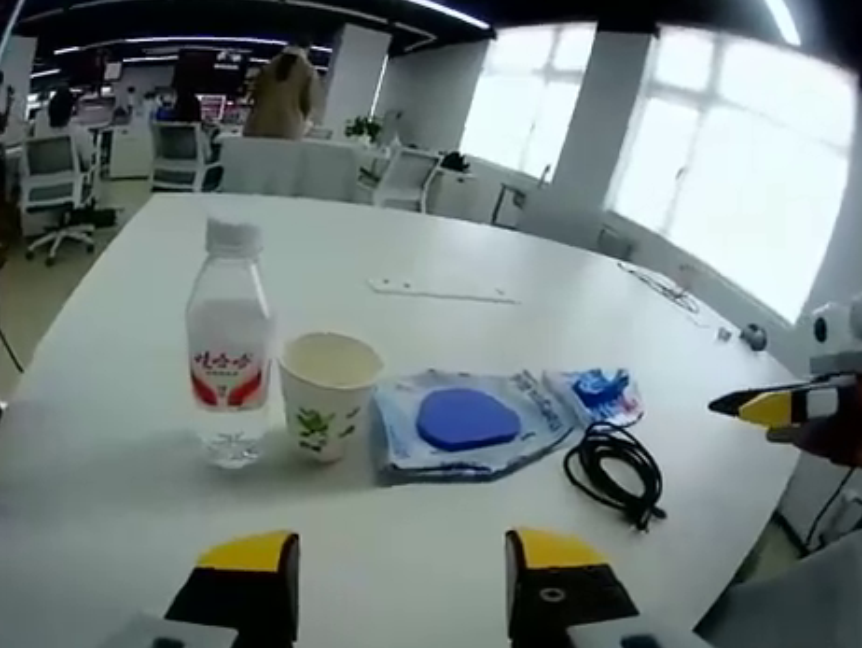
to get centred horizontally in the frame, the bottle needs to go right.
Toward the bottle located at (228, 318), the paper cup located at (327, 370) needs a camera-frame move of 3.8 cm left, 3.0 cm up and 9.4 cm back.
